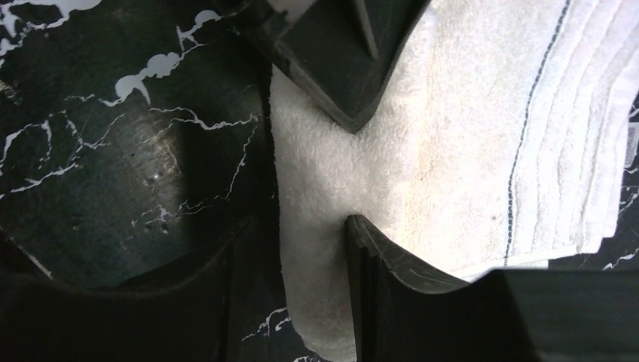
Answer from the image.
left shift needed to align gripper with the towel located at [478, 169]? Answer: no
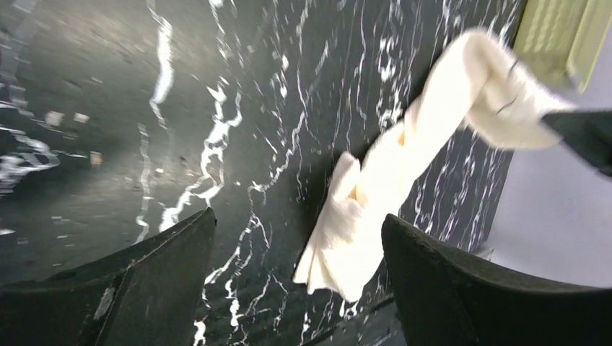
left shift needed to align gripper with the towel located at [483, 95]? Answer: no
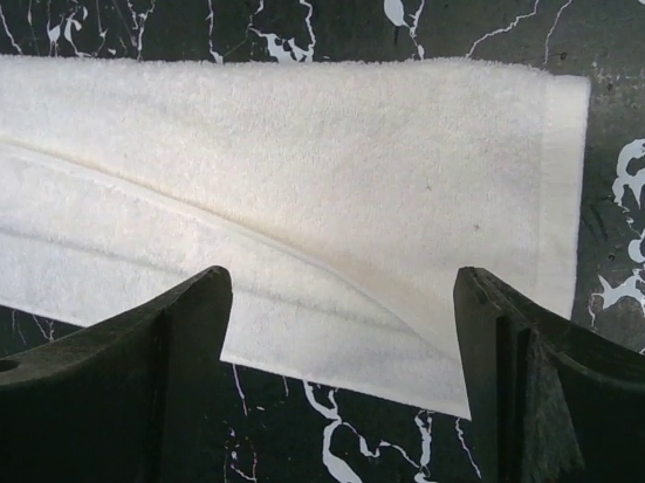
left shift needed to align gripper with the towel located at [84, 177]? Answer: yes
